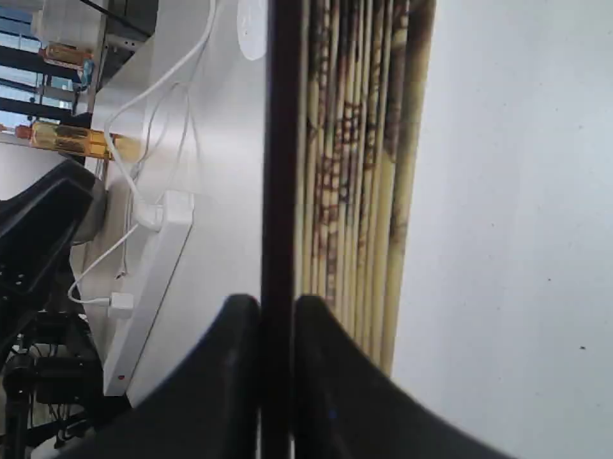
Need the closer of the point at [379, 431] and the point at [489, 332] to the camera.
The point at [379, 431]
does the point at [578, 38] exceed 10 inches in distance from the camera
No
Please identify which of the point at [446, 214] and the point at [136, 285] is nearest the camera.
The point at [446, 214]
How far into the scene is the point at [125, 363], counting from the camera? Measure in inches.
33.1 inches
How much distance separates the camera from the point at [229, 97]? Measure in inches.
22.9 inches
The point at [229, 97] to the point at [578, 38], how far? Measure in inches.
16.3 inches
